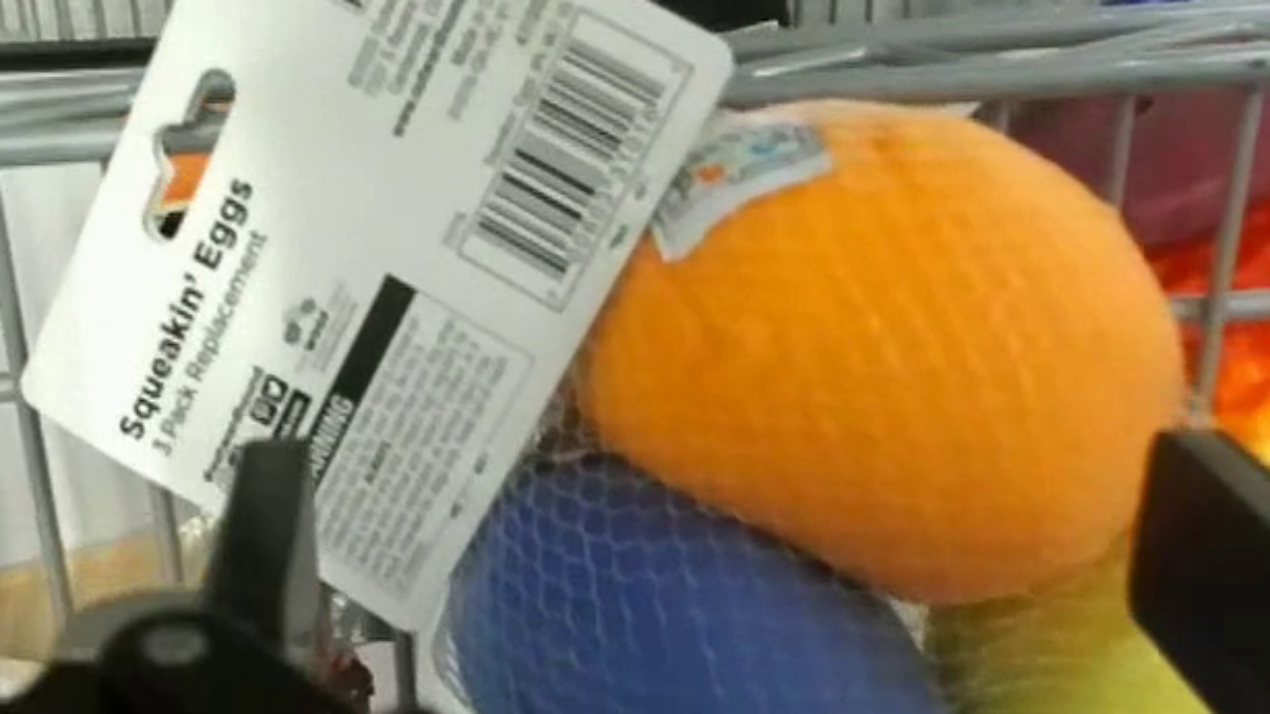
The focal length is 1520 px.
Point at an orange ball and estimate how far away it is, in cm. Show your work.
Position in the image: (890, 367)
Opposite edges: (800, 547), (1007, 139)
Span in pixels = √((1007 - 800)² + (547 - 139)²) = 458 px
Physical span ≈ 6.3 cm
Depth = focal length × physical span / span in pixels = 1520 × 6.3 / 458 = 20.9 cm
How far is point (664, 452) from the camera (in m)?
0.211
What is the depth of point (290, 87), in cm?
21.5
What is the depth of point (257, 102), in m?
0.217
